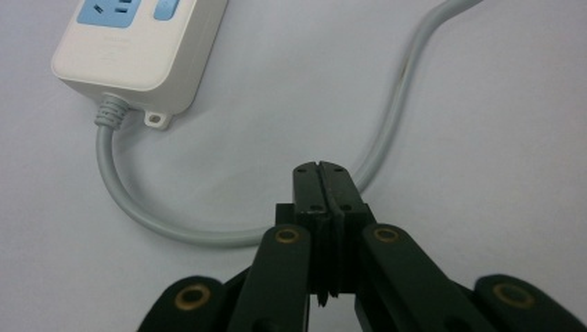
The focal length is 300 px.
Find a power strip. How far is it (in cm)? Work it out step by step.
Location: (133, 51)
Opposite edges: (71, 21), (202, 68)
Span in pixels = √((202 - 71)² + (68 - 21)²) = 139 px
Physical span ≈ 7.4 cm
Depth = focal length × physical span / span in pixels = 300 × 7.4 / 139 = 16.0 cm
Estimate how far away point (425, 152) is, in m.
0.15
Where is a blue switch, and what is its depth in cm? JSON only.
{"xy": [165, 14], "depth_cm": 15.4}
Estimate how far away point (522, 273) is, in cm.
12.7
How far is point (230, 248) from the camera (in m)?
0.15
